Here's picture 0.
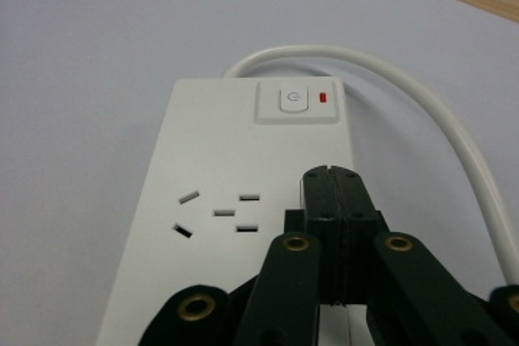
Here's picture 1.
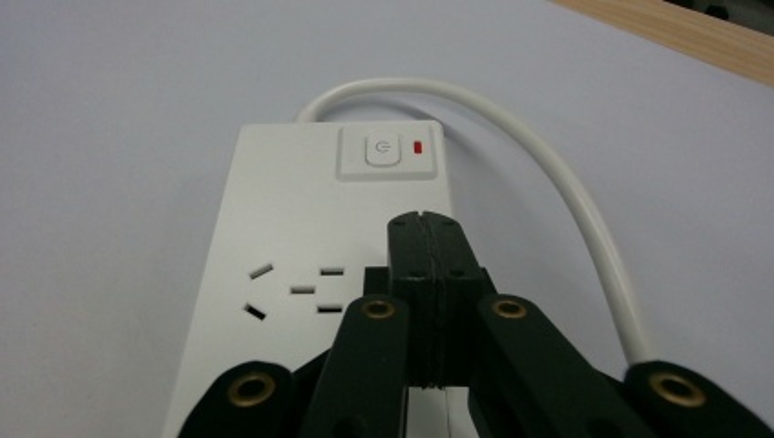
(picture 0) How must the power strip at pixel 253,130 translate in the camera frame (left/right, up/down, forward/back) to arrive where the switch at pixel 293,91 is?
Right by 1.7 cm, up by 2.0 cm, forward by 1.0 cm
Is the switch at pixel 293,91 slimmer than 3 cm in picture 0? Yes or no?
Yes
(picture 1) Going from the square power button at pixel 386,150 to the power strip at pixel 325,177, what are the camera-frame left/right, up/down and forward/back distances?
Left by 2.3 cm, down by 1.1 cm, back by 0.4 cm
